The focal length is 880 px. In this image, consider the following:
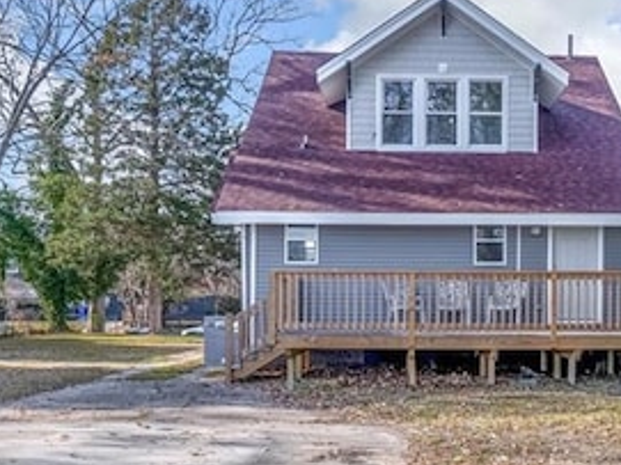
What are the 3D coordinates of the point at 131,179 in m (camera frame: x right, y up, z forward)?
(-6.12, 1.77, 32.79)

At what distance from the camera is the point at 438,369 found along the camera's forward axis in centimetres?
1434

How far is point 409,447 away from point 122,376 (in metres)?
8.99

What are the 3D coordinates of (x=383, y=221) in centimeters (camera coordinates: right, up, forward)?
(123, 18, 1466)

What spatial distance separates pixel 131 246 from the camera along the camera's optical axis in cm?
3276

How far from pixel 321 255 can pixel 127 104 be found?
19.4 metres

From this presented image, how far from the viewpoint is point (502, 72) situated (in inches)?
633

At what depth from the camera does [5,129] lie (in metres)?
29.0

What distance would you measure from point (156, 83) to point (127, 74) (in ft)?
3.85

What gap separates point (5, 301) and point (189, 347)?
16.3m

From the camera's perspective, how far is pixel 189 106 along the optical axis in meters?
33.4

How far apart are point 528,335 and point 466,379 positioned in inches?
46.9

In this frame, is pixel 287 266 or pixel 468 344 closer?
pixel 468 344

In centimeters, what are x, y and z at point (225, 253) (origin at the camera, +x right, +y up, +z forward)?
(-299, -80, 3320)

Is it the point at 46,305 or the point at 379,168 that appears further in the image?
the point at 46,305

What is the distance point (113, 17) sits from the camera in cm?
1618

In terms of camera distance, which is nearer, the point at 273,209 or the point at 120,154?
the point at 273,209

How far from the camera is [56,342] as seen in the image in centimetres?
2916

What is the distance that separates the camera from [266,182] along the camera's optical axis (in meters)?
15.6

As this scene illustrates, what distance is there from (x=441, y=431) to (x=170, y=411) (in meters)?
3.55

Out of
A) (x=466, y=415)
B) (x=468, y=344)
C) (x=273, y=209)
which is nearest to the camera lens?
(x=466, y=415)

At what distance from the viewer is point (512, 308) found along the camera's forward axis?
13.0m

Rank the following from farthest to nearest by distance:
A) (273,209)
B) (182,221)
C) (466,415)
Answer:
1. (182,221)
2. (273,209)
3. (466,415)
